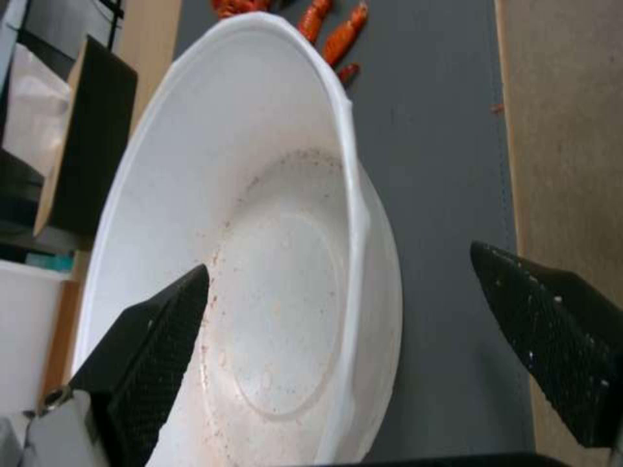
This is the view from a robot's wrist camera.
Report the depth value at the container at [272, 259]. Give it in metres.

Depth: 0.262 meters.

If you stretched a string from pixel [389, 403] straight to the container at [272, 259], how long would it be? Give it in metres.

Approximately 0.122 meters.

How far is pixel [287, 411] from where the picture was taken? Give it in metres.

About 0.235 meters.

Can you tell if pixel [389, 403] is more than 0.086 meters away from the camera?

yes

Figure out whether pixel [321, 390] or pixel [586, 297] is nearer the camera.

The closer one is pixel [586, 297].

